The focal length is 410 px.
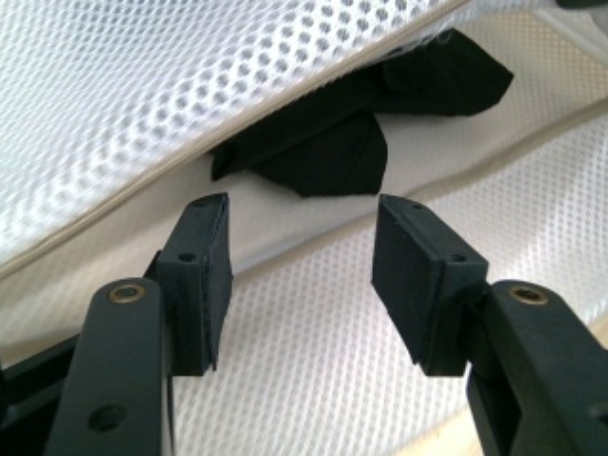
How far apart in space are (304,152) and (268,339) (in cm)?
7.8

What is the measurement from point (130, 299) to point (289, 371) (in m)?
0.103

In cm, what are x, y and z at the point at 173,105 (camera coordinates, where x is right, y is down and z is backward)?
(-3.0, -2.8, -9.2)

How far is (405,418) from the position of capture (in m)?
0.159

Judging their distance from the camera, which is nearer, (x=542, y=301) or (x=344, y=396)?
(x=542, y=301)

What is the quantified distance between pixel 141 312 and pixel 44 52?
14.5 cm

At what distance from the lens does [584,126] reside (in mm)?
231

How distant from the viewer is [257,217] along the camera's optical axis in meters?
0.170

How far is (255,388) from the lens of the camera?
153 millimetres

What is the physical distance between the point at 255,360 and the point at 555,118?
207mm

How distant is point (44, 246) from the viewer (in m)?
0.090

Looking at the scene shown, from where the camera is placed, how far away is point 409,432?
0.158 metres

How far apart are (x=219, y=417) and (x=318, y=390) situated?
38 millimetres

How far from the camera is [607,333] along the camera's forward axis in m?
0.195

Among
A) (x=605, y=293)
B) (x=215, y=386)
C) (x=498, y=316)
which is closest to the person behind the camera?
(x=498, y=316)

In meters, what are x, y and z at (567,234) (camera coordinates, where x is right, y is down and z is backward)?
(0.127, 0.003, -0.207)

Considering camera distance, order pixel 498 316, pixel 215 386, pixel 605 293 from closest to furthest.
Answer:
pixel 498 316
pixel 215 386
pixel 605 293

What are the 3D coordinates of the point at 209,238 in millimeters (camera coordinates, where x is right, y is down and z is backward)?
(-19, 2, -83)

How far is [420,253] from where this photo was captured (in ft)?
0.269

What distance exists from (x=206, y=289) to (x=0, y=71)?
146 millimetres

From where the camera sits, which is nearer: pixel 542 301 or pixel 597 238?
pixel 542 301

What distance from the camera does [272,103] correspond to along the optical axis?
94mm
